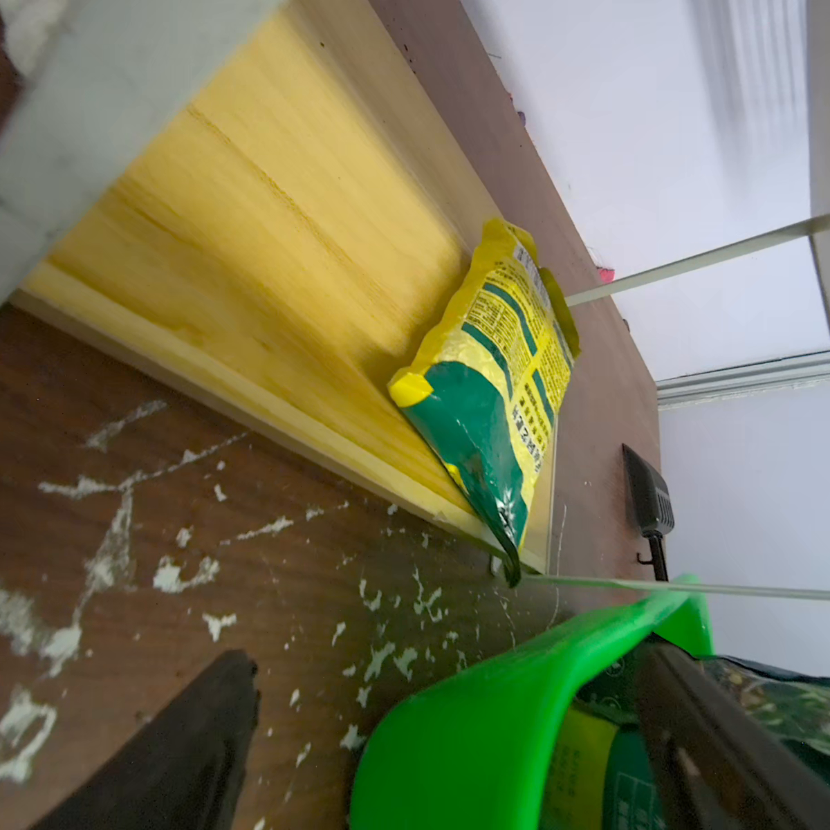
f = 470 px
Input: What is the lateral distance, with direction, from the gripper tips to the green basket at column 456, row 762? In centimeters, please.
Output: right: 0.5cm
Input: sideways move needed to align with the yellow-and-green fertilizer bag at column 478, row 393? In centimeters, please.
Output: right: 1.6cm
Input: From the tips of the fingers, how far forward along the approach axis is the yellow-and-green fertilizer bag? In centimeters, please.
Output: 11.9cm
Input: How much higher or lower than the tool line is the yellow-and-green fertilizer bag, as seen by the wrist camera? In centimeters, please.
Output: up: 0.3cm
